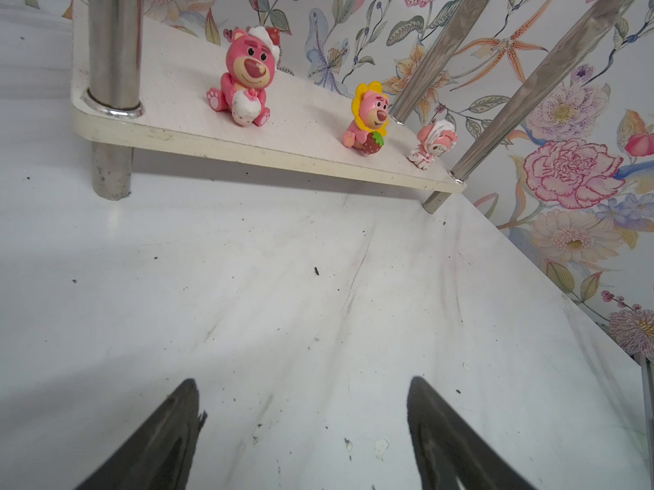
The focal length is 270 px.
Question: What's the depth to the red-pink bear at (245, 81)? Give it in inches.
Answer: Roughly 7.8 inches

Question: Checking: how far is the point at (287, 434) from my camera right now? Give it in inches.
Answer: Roughly 6.2 inches

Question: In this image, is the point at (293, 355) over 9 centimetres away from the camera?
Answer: Yes

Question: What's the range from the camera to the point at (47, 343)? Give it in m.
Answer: Roughly 0.123 metres

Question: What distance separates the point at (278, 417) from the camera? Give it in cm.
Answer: Roughly 16.0 centimetres

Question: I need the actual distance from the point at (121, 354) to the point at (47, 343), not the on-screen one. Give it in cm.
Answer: Roughly 3.2 centimetres

